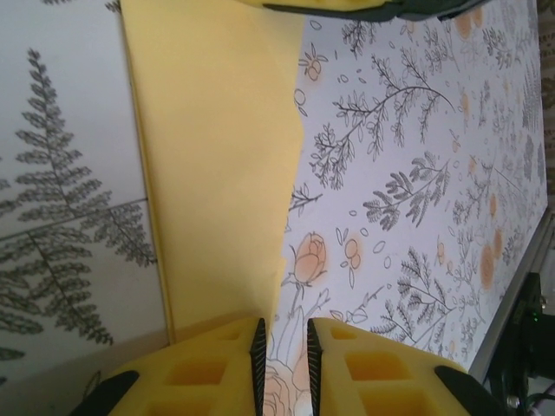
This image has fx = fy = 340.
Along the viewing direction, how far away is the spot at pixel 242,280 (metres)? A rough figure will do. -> 0.10 m
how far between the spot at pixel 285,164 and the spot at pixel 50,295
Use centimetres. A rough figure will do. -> 7 cm
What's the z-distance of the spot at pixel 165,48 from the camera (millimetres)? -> 83 mm
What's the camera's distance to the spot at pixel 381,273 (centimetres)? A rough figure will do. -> 16 cm
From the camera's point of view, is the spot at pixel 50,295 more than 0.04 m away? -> Yes
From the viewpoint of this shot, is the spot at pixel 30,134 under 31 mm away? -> No
